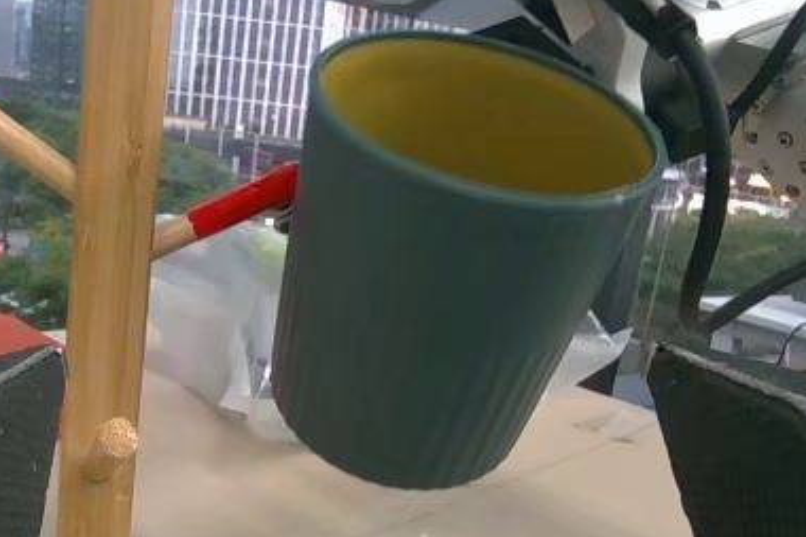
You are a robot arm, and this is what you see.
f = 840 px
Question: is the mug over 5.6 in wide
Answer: no

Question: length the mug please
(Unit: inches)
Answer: 4.5 in

